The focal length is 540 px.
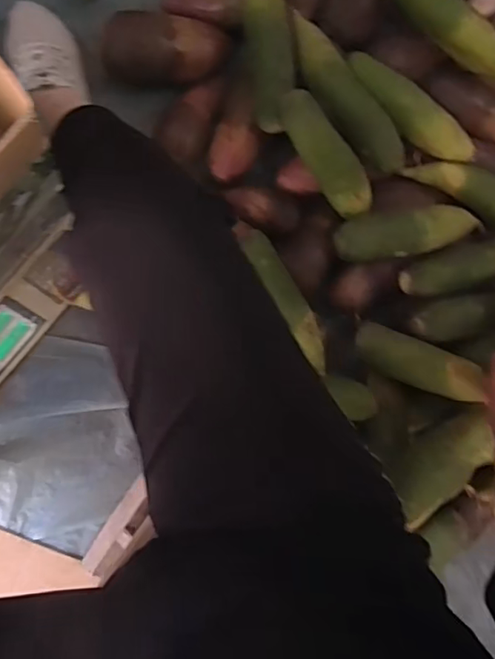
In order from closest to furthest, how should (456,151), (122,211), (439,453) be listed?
(122,211), (439,453), (456,151)

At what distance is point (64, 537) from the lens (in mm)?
726

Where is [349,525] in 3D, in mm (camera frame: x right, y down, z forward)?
(78, 154, 451)

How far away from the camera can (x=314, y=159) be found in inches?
25.10

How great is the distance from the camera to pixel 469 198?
736mm

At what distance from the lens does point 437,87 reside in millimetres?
745

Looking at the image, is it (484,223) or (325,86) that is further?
(484,223)

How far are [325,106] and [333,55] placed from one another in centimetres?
5.8

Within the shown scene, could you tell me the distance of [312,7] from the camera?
27.45 inches

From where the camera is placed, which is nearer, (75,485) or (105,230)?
(105,230)

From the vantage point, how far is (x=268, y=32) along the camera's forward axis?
61.0cm

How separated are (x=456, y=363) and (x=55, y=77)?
583 mm

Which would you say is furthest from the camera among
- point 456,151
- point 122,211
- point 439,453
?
point 456,151

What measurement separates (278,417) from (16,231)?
33.8 cm

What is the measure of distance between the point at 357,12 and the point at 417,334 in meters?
0.430

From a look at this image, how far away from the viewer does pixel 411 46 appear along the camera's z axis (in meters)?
0.720

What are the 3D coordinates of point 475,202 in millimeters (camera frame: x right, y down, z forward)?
(300, -172, 736)

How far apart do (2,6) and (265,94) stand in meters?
0.357

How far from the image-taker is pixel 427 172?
0.724 meters

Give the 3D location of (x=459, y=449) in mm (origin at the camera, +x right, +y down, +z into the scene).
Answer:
(246, 137, 674)

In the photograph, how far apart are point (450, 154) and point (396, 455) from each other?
38.8cm

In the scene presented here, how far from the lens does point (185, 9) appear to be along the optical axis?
0.668m

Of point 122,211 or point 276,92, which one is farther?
point 276,92
